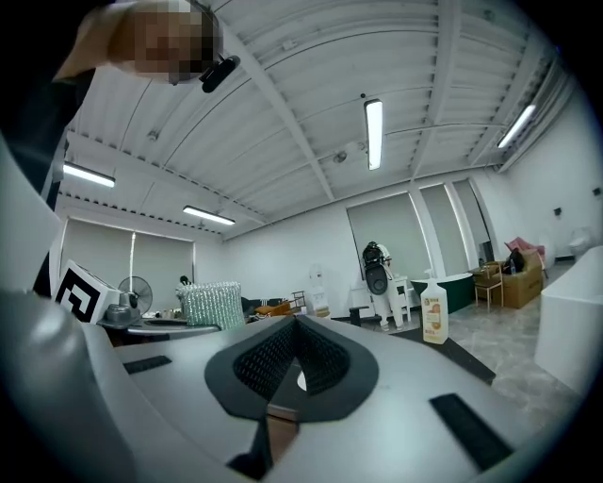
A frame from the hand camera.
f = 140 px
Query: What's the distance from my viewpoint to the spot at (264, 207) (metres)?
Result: Approximately 3.264 m
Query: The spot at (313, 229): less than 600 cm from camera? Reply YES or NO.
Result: YES
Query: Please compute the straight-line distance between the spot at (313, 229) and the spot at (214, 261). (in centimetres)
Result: Approximately 314.6 cm
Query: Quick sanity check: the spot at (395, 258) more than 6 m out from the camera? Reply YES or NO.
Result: NO
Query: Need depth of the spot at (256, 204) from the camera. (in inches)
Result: Approximately 121.8 in
